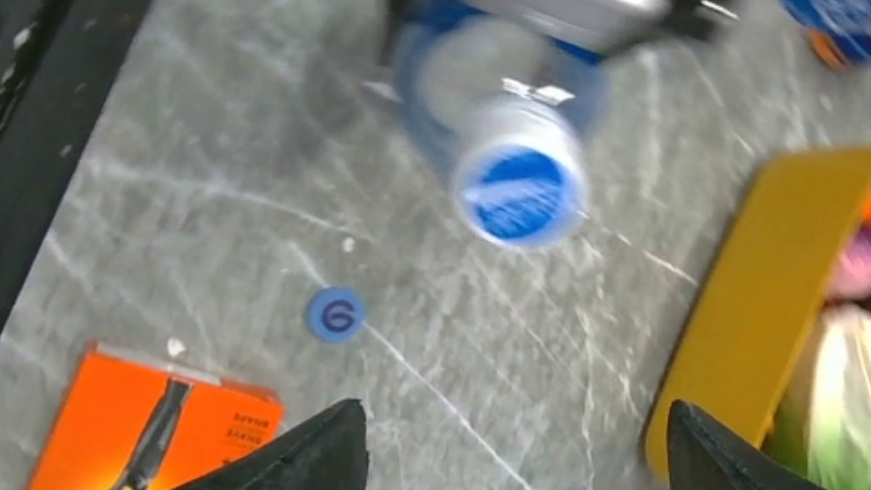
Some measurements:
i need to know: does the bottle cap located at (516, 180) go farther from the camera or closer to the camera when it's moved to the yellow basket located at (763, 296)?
Farther
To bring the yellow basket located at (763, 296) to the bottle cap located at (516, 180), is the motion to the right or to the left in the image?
Left
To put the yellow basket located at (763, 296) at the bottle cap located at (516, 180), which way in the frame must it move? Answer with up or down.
Up
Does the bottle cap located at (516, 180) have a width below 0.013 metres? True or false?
False
